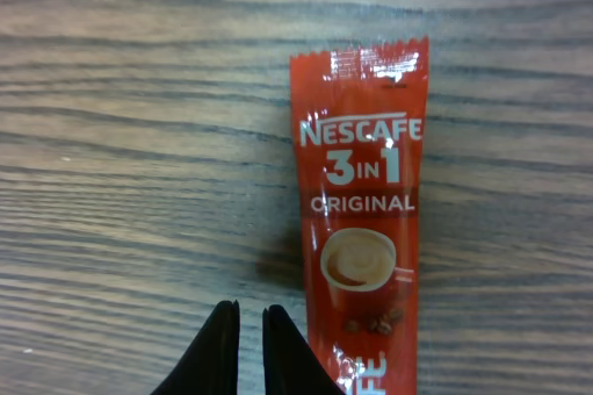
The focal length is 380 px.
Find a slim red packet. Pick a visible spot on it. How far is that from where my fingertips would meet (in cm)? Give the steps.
Where the fingertips would meet: pixel (251, 322), depth ≈ 9.5 cm
Slim red packet: pixel (360, 88), depth ≈ 9.1 cm
Ahead = object depth − fingertip depth = 9.1 − 9.5 = -0.4 cm
Right of the fingertips ≈ 2.6 cm
Down from the fingertips ≈ -5.8 cm
Straight-line distance = √(ahead² + right² + down²) = √((-0.4)² + 2.6² + (-5.8)²) = 6.4 cm
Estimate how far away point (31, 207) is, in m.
0.12
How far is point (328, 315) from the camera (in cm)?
9.6
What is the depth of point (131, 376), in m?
0.13
